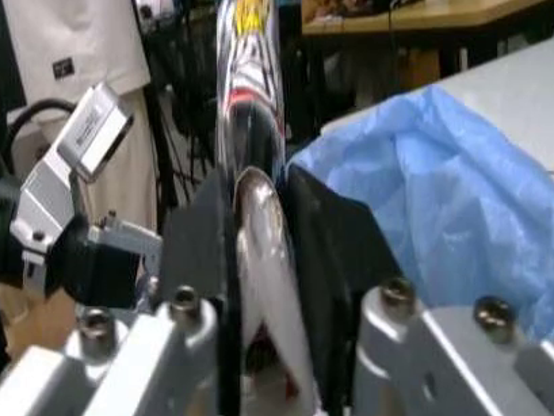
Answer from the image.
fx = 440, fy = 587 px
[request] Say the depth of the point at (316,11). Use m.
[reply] 2.06
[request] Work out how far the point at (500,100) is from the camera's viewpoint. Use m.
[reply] 0.48
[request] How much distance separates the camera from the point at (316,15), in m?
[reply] 2.05
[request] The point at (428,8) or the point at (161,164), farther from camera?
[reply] point at (428,8)
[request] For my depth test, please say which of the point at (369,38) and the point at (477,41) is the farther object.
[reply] point at (369,38)
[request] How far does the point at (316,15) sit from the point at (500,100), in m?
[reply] 1.68
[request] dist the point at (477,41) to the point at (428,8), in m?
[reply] 0.27
